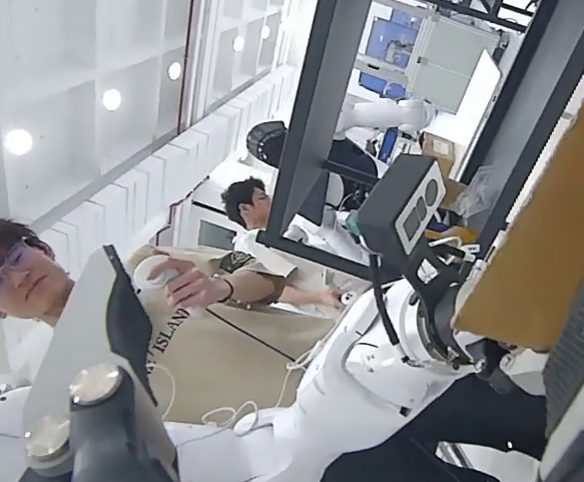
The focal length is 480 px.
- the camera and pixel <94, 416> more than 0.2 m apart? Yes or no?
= No
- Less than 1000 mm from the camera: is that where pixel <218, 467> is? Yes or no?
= Yes
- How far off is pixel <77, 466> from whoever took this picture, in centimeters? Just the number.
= 7.7
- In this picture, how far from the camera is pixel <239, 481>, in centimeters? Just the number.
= 59.8
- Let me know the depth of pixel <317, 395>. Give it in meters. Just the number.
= 0.497
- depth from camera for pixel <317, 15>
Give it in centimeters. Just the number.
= 62.5
